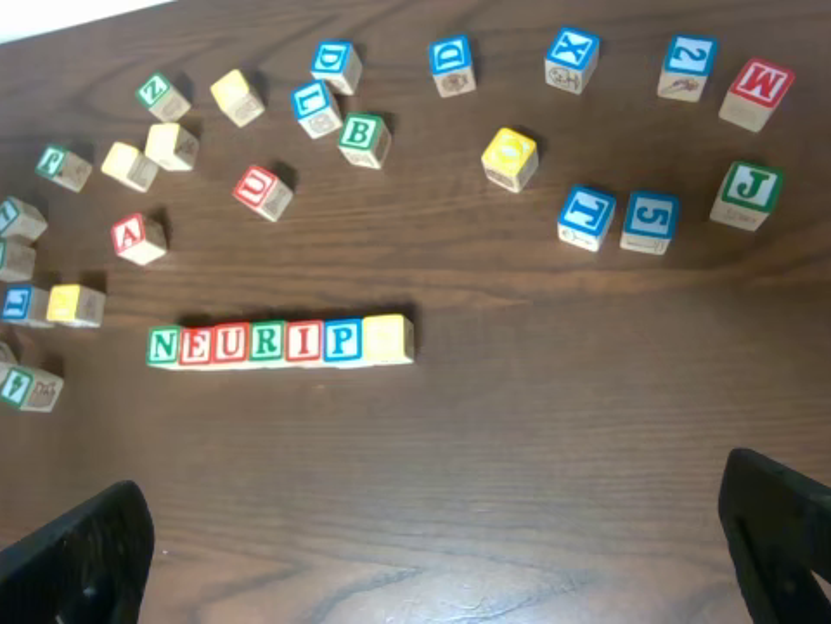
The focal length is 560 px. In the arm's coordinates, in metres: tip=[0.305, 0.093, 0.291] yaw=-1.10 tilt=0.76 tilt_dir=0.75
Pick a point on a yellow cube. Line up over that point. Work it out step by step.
Yellow cube: pixel (385, 330)
Spot straight below the gripper: (533, 491)
Gap right in the picture ≈ -0.094 m
Gap up in the picture ≈ 0.107 m
Picture right, in the arm's axes = (cos(yaw), sin(yaw)) = (cos(-1.10), sin(-1.10)) = (0.454, -0.891)
Picture up, in the arm's axes = (-sin(yaw), cos(yaw)) = (0.891, 0.454)
Move = gap right * picture right + gap up * picture up = -0.094 * (0.454, -0.891) + 0.107 * (0.891, 0.454) = (0.053, 0.132) m
Target = tip + move = (0.305, 0.093) + (0.053, 0.132) = (0.358, 0.225) m
Length of the move = sqrt(0.053^2 + 0.132^2) = 0.142 m
Lined up before moving (within 0.02 m)? 0.142 >= 0.02, so no
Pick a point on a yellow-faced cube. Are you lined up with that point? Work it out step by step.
Yellow-faced cube: pixel (509, 158)
Spot straight below the gripper: (533, 491)
Gap right in the picture ≈ -0.001 m
Gap up in the picture ≈ 0.225 m
Picture right, in the arm's axes = (cos(yaw), sin(yaw)) = (cos(-1.10), sin(-1.10)) = (0.454, -0.891)
Picture up, in the arm's axes = (-sin(yaw), cos(yaw)) = (0.891, 0.454)
Move = gap right * picture right + gap up * picture up = -0.001 * (0.454, -0.891) + 0.225 * (0.891, 0.454) = (0.200, 0.103) m
Target = tip + move = (0.305, 0.093) + (0.200, 0.103) = (0.505, 0.196) m
Length of the move = sqrt(0.200^2 + 0.103^2) = 0.225 m
Lined up (within 0.02 m)? 0.225 >= 0.02, so no
